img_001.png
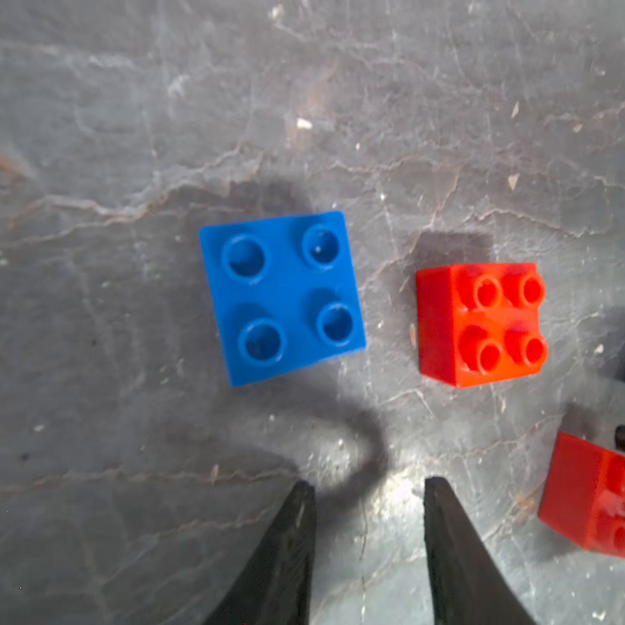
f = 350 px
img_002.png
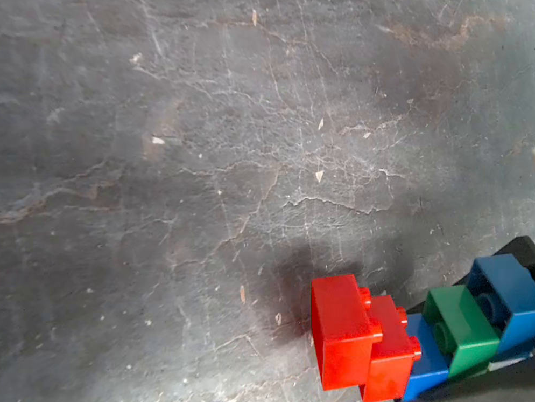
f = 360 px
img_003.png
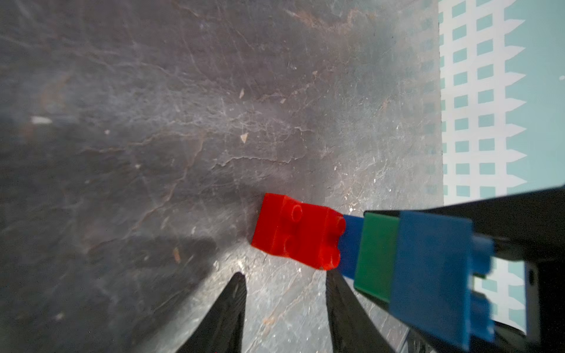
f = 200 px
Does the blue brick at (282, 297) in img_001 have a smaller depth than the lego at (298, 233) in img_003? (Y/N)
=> Y.
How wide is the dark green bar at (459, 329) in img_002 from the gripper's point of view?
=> 2.4cm.
